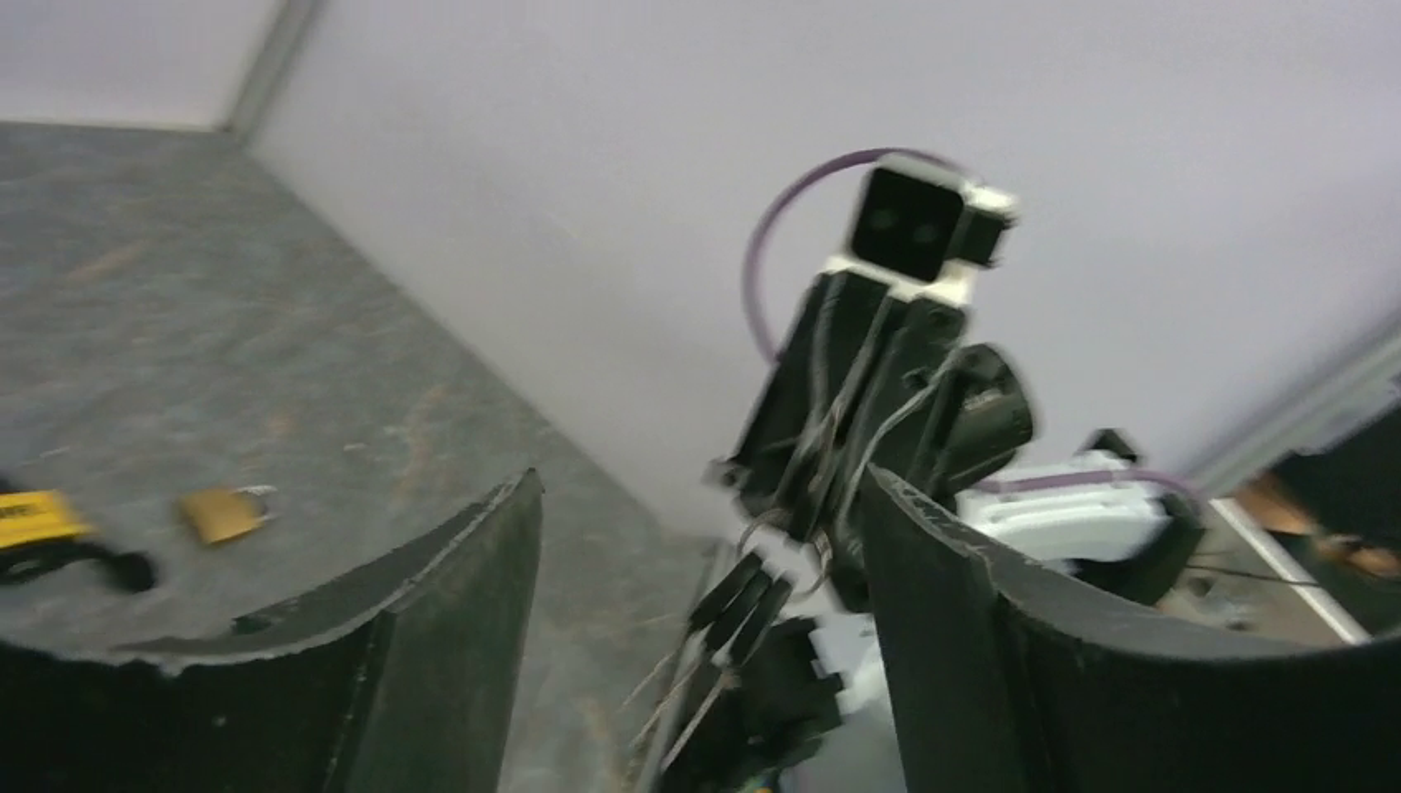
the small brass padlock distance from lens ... 44.3 cm
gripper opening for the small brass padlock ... 4.7 cm
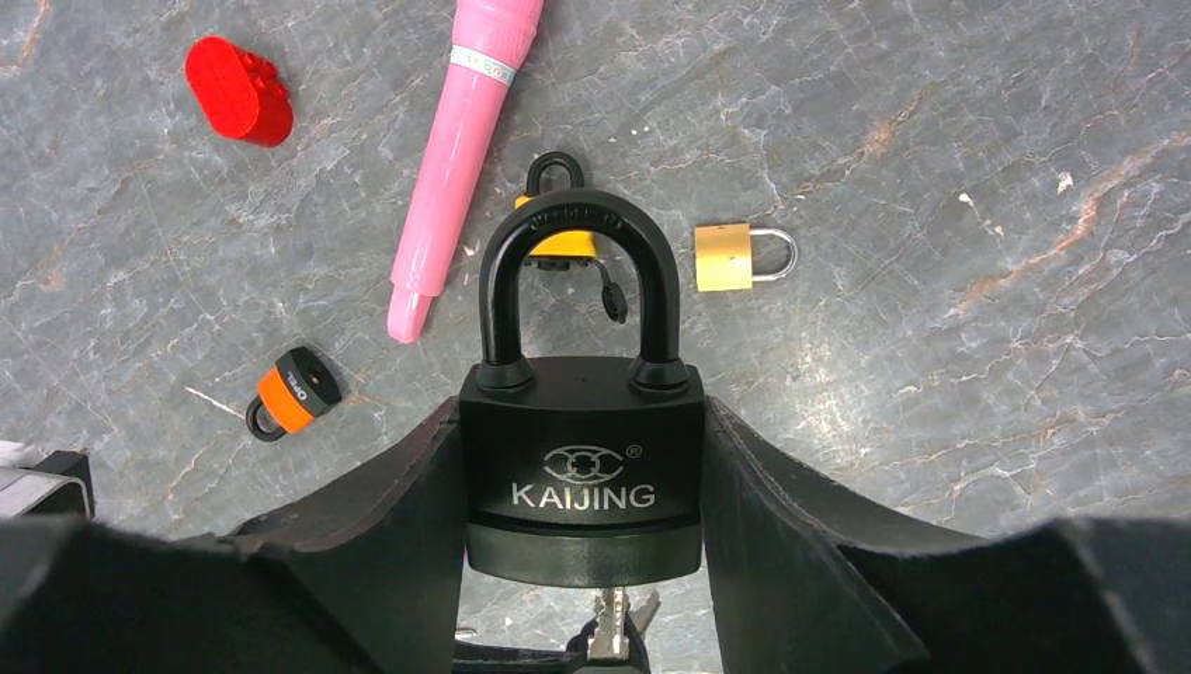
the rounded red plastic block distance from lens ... 36.5 cm
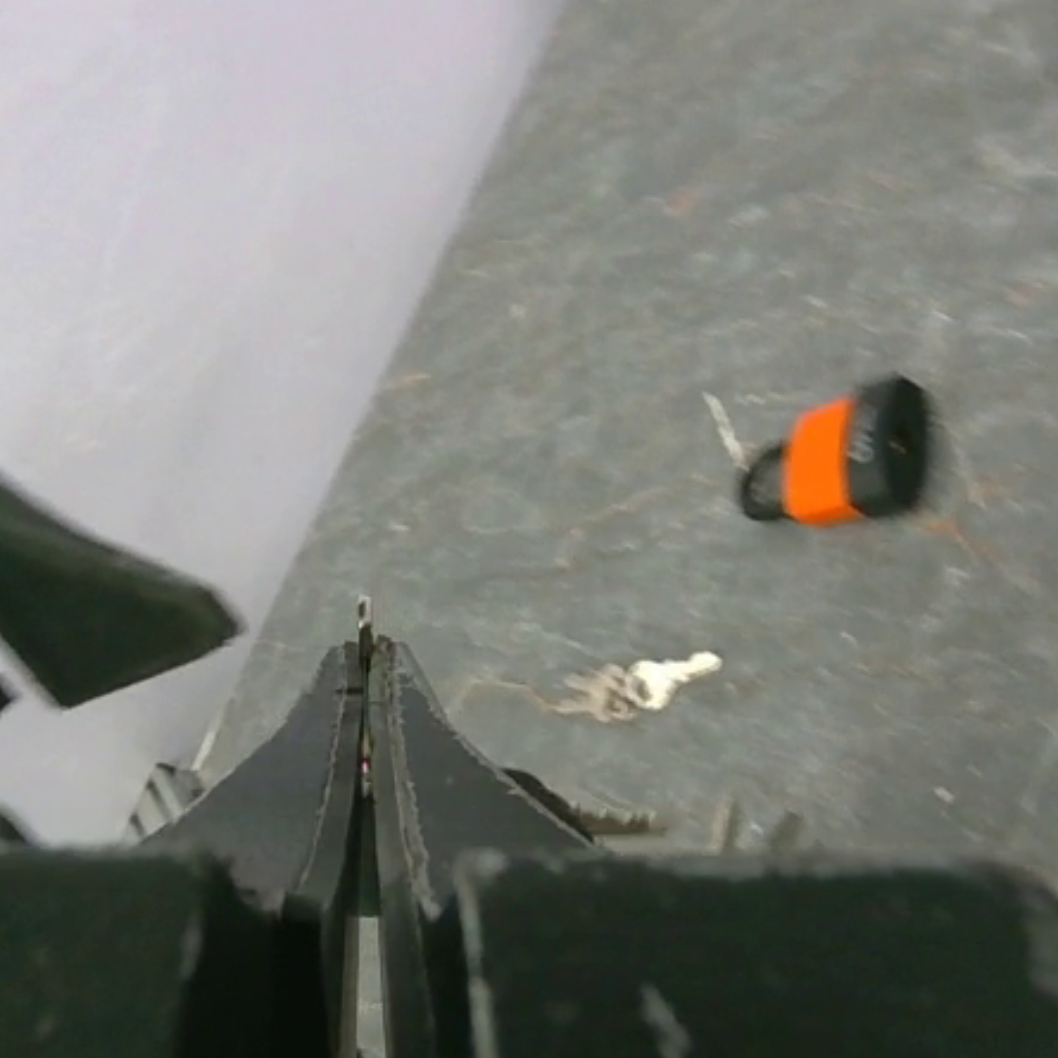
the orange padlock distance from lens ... 34.6 cm
